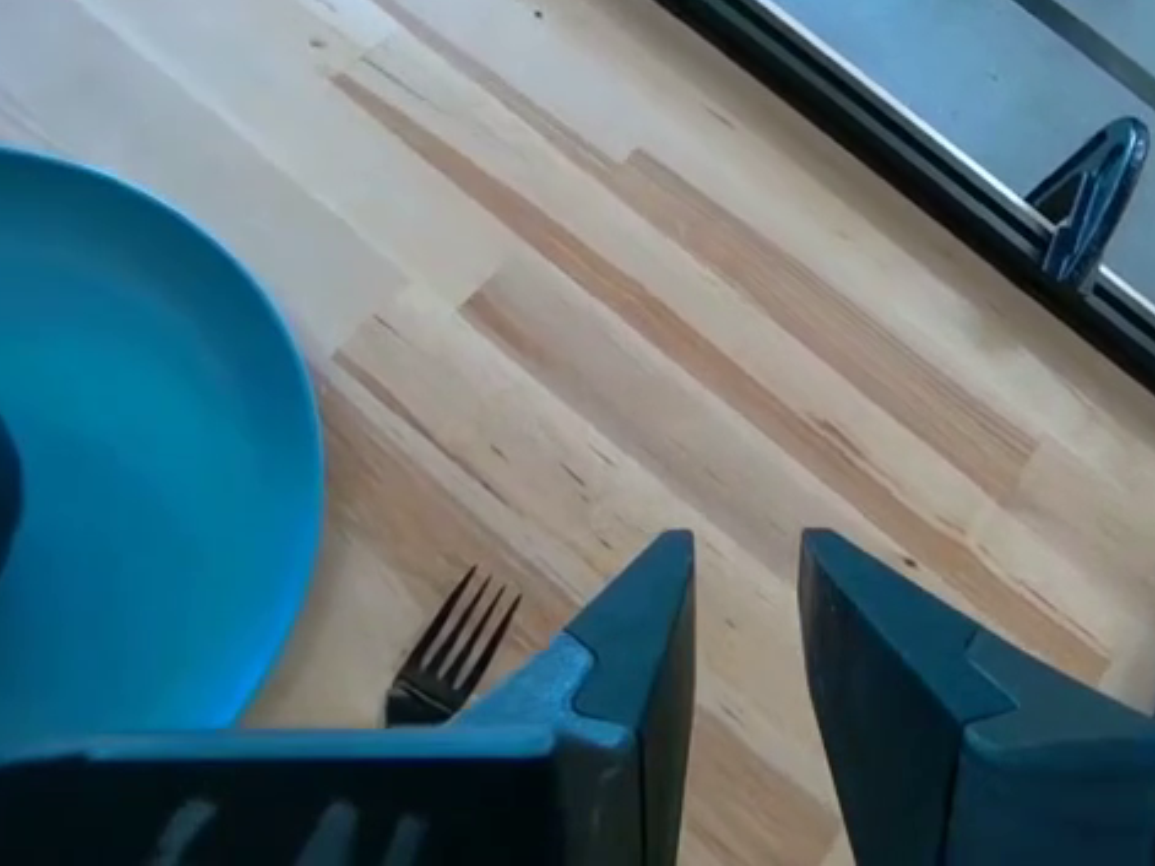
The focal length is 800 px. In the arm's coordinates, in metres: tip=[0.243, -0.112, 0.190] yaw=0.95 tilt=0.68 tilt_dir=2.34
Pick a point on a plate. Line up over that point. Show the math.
Plate: pixel (60, 285)
Where the gripper would land: (627, 636)
Error right in the image ≈ -0.225 m
Error up in the image ≈ 0.127 m
Image right, in the arm's axes = (cos(yaw), sin(yaw)) = (cos(0.95), sin(0.95)) = (0.582, 0.813)
Image up, in the arm's axes = (-sin(yaw), cos(yaw)) = (-0.813, 0.582)
Move = error right × image right + error up × image up = -0.225 × (0.582, 0.813) + 0.127 × (-0.813, 0.582) = (-0.234, -0.109) m
New position = tip + move = (0.243, -0.112) + (-0.234, -0.109) = (0.009, -0.221) m
Distance to move = √((-0.234)² + (-0.109)²) = 0.258 m
Lined up to begin with (within 0.02 m)? 0.258 ≥ 0.02, so no
